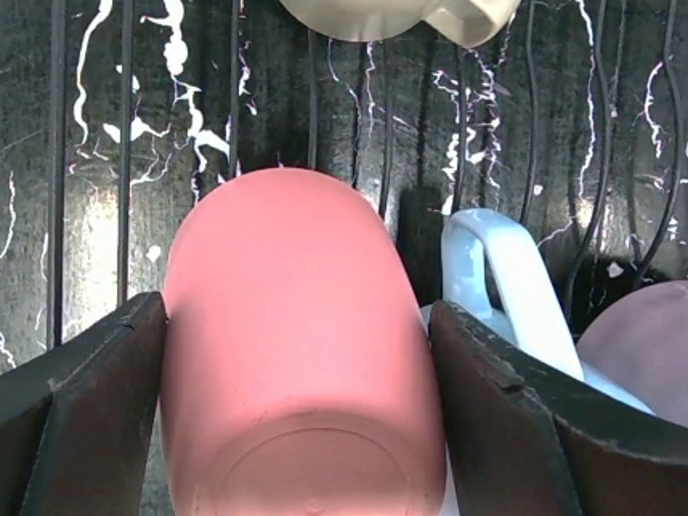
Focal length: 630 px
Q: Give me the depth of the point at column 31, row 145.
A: About 229 mm
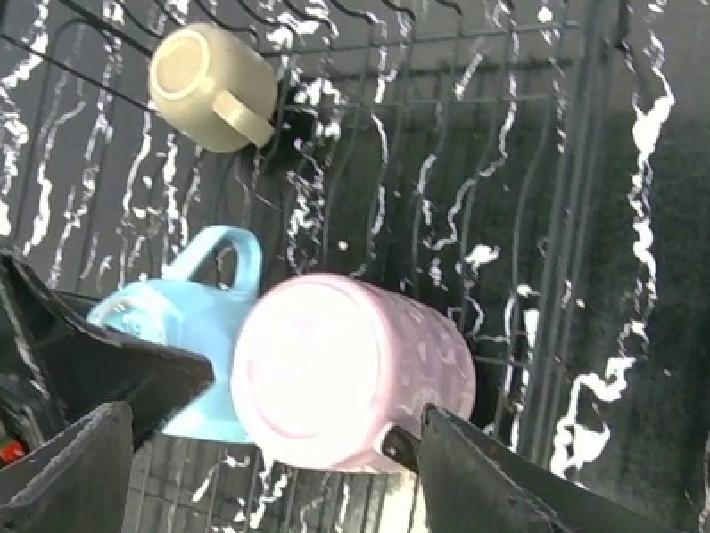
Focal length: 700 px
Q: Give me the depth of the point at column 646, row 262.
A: About 348 mm
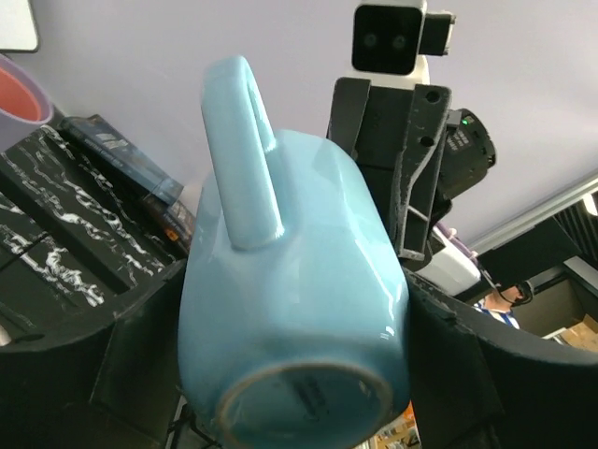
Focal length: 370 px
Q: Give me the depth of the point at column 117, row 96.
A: About 683 mm
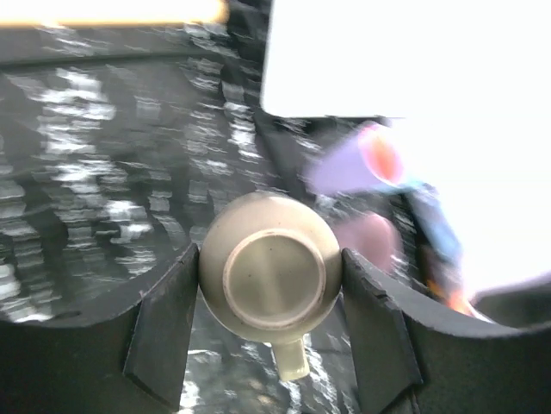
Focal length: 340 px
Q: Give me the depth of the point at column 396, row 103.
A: About 681 mm
